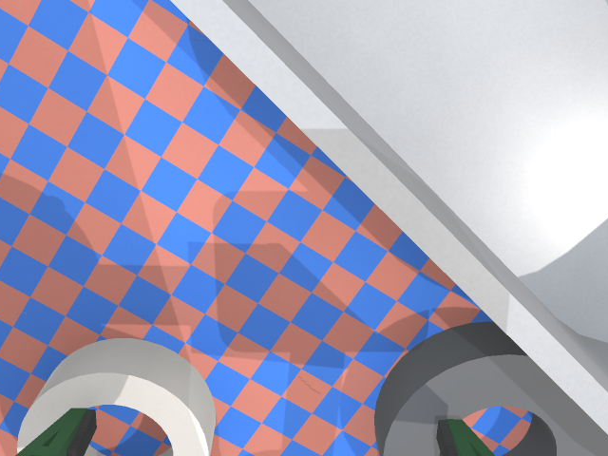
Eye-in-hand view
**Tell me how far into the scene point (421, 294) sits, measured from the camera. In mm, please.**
About 188 millimetres from the camera.

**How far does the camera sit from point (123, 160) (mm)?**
It's roughly 175 millimetres from the lens.

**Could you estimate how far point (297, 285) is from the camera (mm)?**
Estimated at 187 millimetres.

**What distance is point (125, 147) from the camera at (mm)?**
About 174 millimetres from the camera.

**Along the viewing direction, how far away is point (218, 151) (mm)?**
Around 174 millimetres.

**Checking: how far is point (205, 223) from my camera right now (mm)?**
About 180 millimetres.

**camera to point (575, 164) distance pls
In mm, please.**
Point (575, 164) sits about 175 millimetres away.

